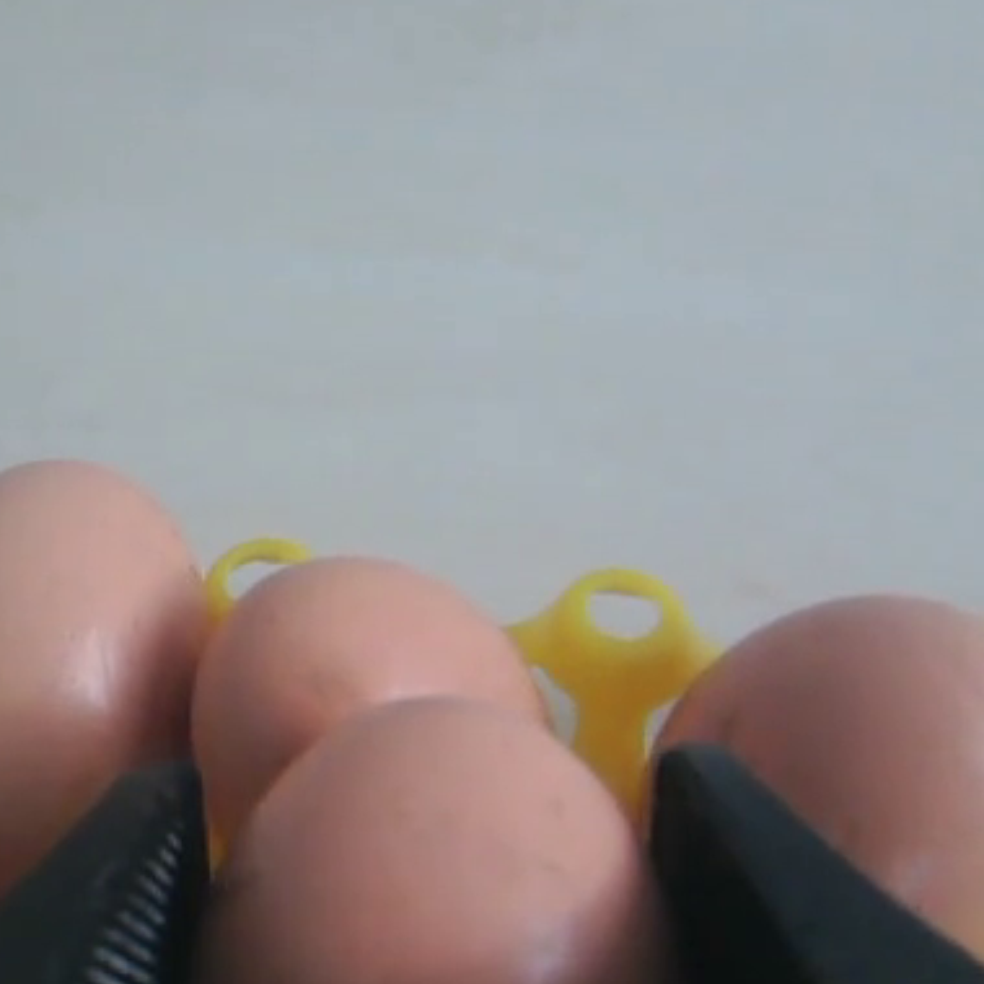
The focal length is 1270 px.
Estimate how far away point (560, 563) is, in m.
0.225
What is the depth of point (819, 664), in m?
0.133
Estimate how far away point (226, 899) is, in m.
0.099
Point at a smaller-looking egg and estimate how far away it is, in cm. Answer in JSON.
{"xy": [337, 635], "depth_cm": 13.8}
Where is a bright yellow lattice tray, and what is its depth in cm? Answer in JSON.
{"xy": [617, 679], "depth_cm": 16.2}
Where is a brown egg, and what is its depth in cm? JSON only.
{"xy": [433, 977], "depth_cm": 8.8}
